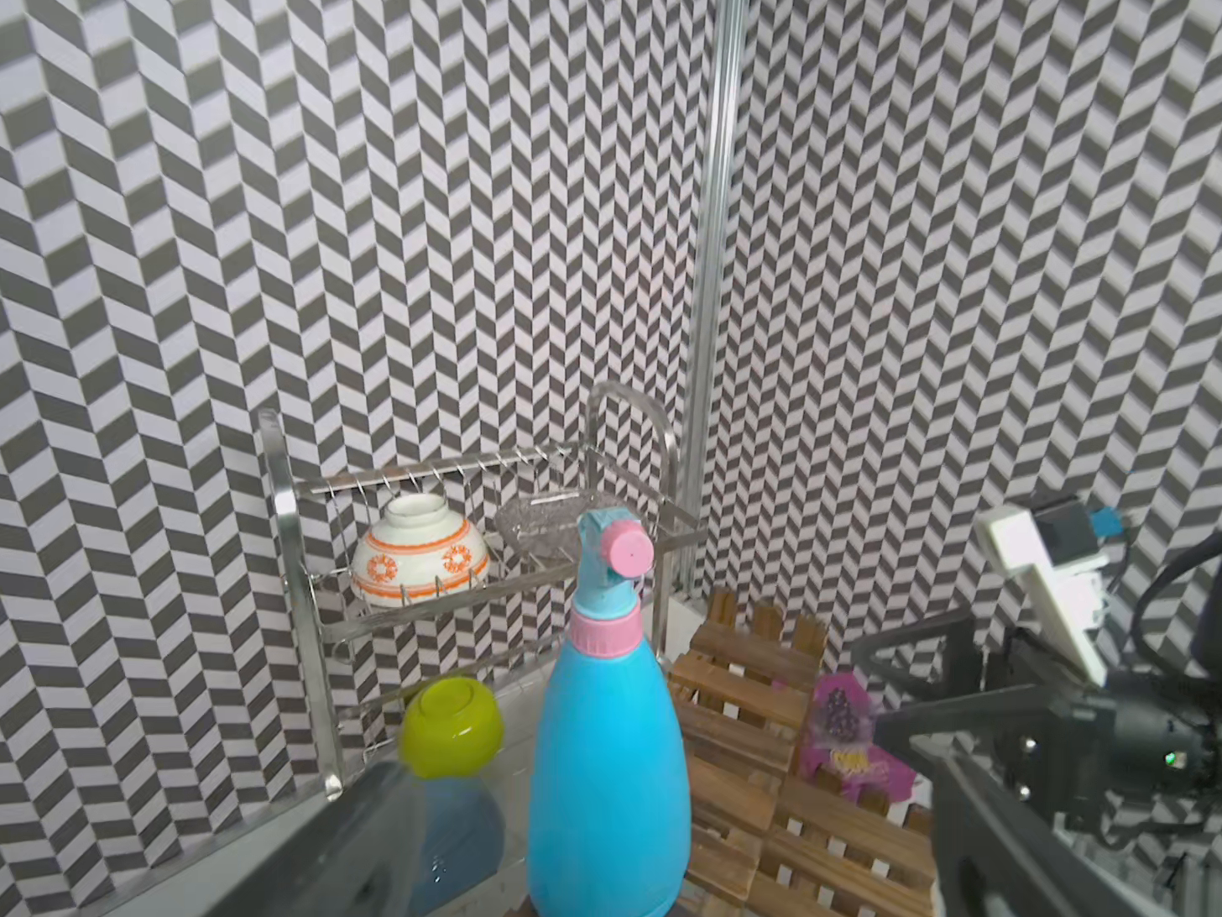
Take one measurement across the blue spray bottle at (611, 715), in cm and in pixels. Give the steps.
Real size ≈ 5.7 cm
Edges: (542, 715), (675, 715)
Size in pixels = 675 - 542 = 133 px
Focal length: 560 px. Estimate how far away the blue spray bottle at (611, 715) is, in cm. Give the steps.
Distance = focal length · real size / size in pixels = 560 · 5.7 / 133 = 24.0 cm
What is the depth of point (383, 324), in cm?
55.6
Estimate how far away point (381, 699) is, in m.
0.608
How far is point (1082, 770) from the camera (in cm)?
25.2
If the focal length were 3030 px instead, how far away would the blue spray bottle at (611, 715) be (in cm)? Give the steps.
Distance = focal length · real size / size in pixels = 3030 · 5.7 / 133 = 129.9 cm
